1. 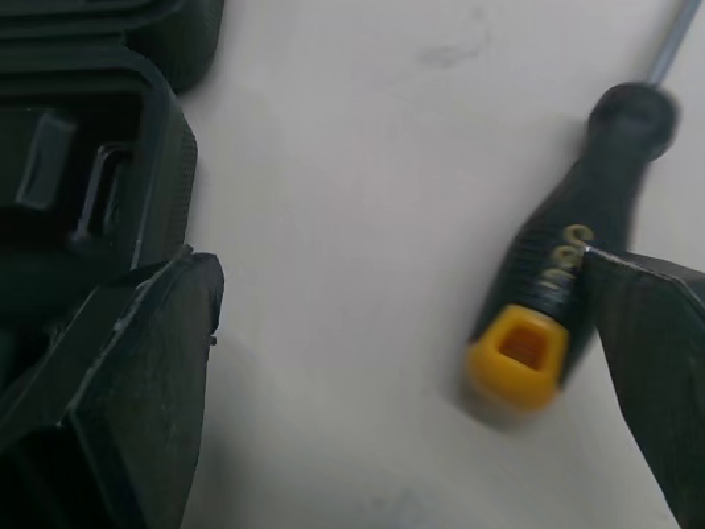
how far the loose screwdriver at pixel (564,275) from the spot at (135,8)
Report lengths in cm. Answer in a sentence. That's roughly 12.9 cm.
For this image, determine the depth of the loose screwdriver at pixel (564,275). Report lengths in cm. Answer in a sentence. It's roughly 10.7 cm from the lens.
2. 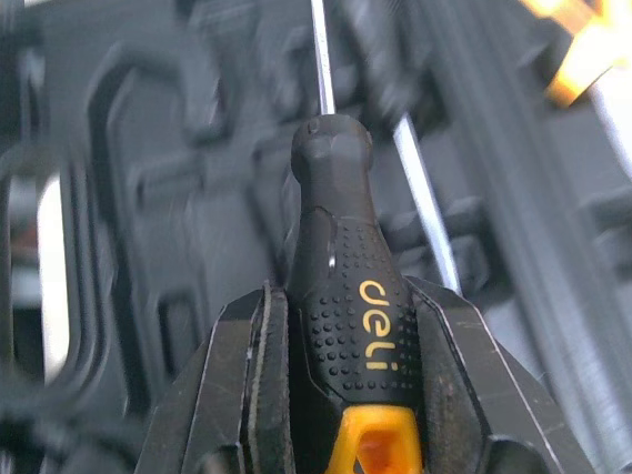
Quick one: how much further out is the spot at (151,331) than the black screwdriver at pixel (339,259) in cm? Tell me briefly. Something like 7.0 cm.
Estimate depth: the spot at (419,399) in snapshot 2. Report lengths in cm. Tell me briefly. Roughly 7.6 cm from the viewpoint.
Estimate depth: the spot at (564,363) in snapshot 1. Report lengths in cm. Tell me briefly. Roughly 10.3 cm from the viewpoint.
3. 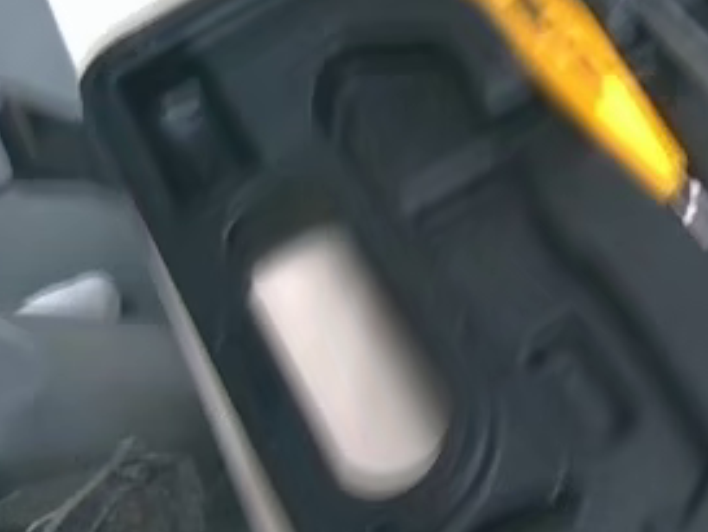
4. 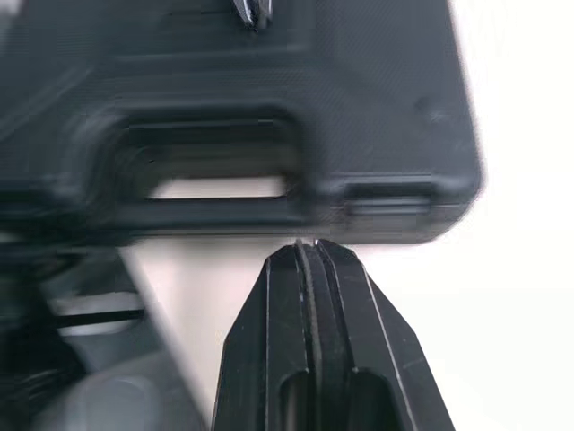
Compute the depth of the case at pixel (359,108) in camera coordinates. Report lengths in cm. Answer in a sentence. It's about 14.7 cm away.
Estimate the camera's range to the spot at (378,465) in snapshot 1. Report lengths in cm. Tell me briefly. Around 11.9 cm.
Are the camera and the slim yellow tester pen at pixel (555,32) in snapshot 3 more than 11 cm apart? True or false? true
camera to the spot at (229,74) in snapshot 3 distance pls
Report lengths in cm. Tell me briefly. Approximately 28.6 cm.
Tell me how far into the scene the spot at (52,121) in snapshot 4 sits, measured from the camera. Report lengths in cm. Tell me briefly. Roughly 15.4 cm from the viewpoint.
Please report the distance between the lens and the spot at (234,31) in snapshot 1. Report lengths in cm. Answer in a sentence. The camera is 17.4 cm from the spot at (234,31) in snapshot 1.
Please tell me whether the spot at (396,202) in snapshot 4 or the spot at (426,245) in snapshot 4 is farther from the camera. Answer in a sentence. The spot at (426,245) in snapshot 4 is further away.
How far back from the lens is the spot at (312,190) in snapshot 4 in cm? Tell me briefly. Roughly 14.1 cm from the viewpoint.
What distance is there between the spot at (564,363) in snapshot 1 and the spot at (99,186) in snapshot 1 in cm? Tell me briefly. 11.5 cm
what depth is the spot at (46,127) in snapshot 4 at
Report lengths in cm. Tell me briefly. Maybe 15.3 cm.
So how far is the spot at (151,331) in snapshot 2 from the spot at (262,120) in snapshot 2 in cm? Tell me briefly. 9.0 cm
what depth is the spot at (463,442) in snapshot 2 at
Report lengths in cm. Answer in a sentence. Its depth is about 6.1 cm.
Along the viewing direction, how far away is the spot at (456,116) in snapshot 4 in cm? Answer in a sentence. It's roughly 14.5 cm from the lens.
